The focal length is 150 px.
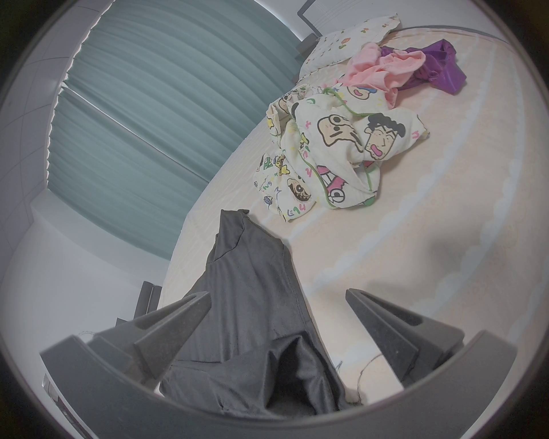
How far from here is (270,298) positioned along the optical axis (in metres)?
0.17

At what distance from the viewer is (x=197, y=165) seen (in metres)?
1.38

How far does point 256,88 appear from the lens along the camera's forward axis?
41.80 inches

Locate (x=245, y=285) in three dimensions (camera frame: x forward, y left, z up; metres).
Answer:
(0.213, 0.044, -0.101)

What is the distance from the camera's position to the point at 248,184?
43.2 cm

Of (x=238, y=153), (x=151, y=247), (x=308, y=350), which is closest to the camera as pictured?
(x=308, y=350)

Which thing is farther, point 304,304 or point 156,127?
point 156,127

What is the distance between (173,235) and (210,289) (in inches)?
81.49

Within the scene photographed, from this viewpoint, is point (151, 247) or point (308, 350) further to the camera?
point (151, 247)

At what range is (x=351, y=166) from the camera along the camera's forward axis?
0.11m

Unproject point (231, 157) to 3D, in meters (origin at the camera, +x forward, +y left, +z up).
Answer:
(1.015, 0.316, 0.456)

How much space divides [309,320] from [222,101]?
1.57 m

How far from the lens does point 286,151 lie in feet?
0.69

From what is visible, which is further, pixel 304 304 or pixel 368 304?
pixel 304 304

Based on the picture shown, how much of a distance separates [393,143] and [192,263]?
1.981 feet

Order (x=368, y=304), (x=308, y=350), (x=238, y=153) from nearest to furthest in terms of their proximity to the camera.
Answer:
(x=368, y=304)
(x=308, y=350)
(x=238, y=153)

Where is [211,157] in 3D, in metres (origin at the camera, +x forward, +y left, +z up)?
(1.370, 0.642, 0.632)

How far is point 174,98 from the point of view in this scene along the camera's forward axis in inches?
36.11

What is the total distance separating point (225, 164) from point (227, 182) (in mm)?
474

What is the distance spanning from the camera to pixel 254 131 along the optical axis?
91.0 centimetres

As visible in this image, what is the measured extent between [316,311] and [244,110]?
5.067 feet

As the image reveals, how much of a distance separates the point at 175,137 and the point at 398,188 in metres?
1.66

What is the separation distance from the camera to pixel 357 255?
13.1cm
